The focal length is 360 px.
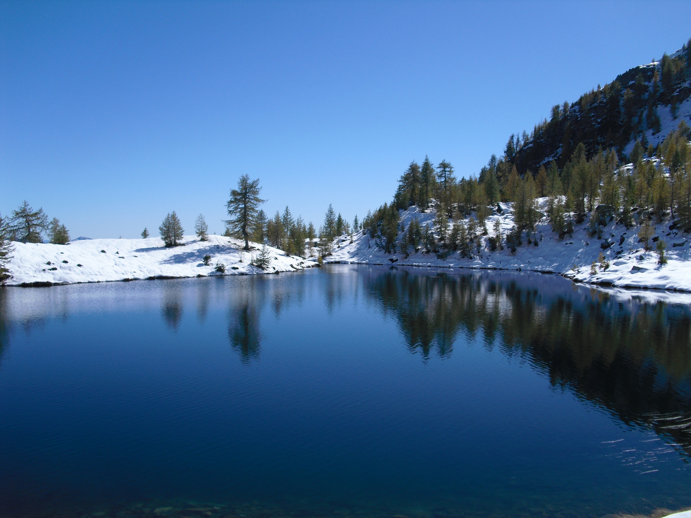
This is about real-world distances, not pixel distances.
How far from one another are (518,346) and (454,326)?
6.82m

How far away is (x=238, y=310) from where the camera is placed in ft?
128

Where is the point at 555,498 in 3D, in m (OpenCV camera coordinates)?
(5.95, 6.77, 10.18)

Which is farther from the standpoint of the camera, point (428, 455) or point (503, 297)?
point (503, 297)

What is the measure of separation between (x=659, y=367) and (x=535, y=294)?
31106mm

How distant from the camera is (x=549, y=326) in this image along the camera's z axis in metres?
32.0

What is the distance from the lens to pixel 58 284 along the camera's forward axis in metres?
58.4

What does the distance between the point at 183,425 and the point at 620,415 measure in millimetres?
18411

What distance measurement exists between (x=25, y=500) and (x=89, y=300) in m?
41.0

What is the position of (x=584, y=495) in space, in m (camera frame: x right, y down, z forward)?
(6.86, 6.80, 10.33)

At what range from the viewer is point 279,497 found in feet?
33.0

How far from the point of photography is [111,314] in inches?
1404

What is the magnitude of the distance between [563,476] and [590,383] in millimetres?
9986

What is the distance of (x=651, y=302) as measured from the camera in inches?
1730

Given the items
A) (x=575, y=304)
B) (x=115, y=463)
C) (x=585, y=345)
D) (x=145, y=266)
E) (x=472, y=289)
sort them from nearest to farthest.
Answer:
(x=115, y=463), (x=585, y=345), (x=575, y=304), (x=472, y=289), (x=145, y=266)

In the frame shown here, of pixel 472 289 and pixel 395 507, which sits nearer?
pixel 395 507

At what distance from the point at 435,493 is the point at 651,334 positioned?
94.5ft

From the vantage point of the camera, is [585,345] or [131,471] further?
[585,345]

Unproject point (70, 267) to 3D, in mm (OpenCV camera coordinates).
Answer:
(-47195, 1440, 61719)

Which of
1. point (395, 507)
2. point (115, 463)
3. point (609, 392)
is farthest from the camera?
point (609, 392)

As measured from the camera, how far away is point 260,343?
86.6 ft

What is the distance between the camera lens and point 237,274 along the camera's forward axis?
79062mm

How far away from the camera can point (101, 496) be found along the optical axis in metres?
9.98
